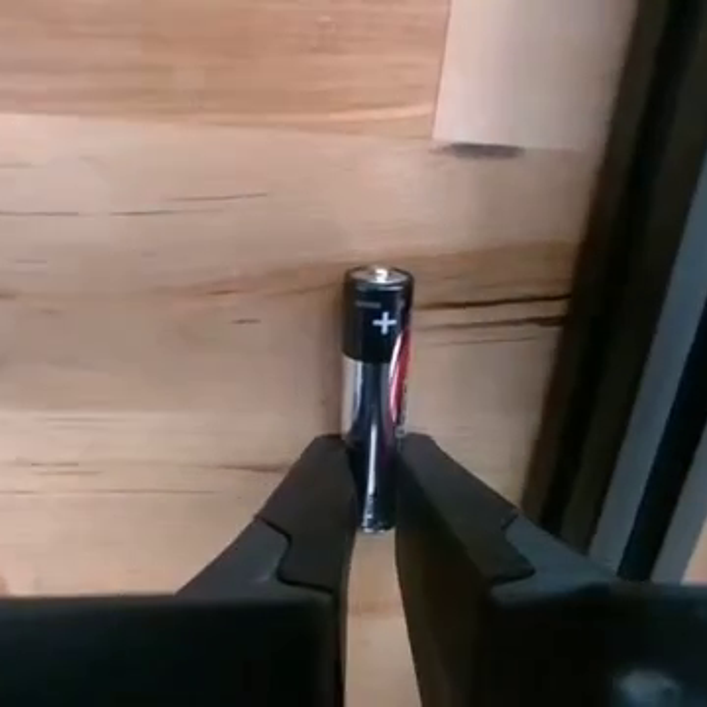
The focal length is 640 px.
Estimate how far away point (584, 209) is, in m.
0.098
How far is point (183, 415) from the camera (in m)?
0.102
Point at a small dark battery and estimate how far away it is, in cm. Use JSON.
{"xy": [374, 285], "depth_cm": 9.1}
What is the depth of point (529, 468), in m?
0.116
